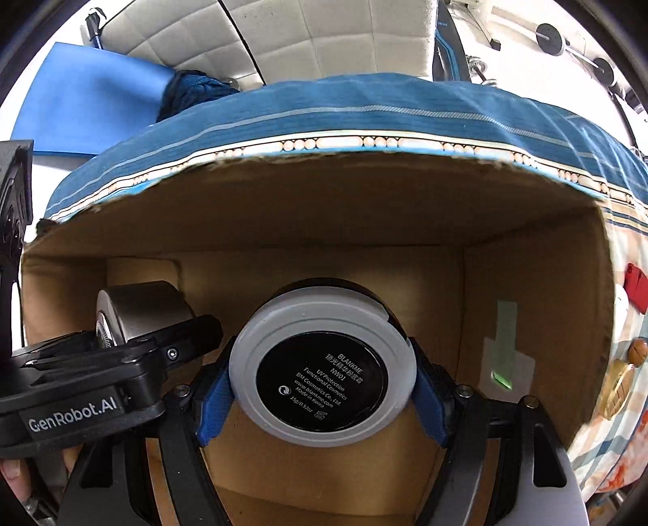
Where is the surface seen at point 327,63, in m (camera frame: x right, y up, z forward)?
(0.014, 0.468, 0.404)

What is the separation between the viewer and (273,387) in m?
0.088

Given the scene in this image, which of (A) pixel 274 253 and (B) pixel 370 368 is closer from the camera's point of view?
(B) pixel 370 368

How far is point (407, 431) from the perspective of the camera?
0.140 metres

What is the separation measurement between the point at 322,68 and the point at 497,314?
58.7 centimetres

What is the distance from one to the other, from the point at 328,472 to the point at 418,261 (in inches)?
6.71

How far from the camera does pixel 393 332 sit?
3.27 inches

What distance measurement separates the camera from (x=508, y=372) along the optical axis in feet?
0.269

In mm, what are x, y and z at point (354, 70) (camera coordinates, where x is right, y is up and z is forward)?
(76, 463, 422)

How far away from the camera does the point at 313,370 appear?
0.086 metres

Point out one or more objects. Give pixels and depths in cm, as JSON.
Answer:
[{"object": "white-rimmed compact", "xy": [323, 374], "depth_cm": 8.7}, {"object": "cardboard box", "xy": [527, 283], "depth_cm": 7.4}]

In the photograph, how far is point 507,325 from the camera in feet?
0.288

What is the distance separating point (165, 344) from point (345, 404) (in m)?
0.077

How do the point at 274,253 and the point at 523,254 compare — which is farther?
the point at 274,253

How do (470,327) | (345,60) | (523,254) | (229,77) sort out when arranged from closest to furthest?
(523,254)
(470,327)
(345,60)
(229,77)

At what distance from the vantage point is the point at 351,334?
83 mm

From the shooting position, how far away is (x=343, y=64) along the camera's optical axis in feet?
1.337

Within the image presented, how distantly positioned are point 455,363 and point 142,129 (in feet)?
2.434
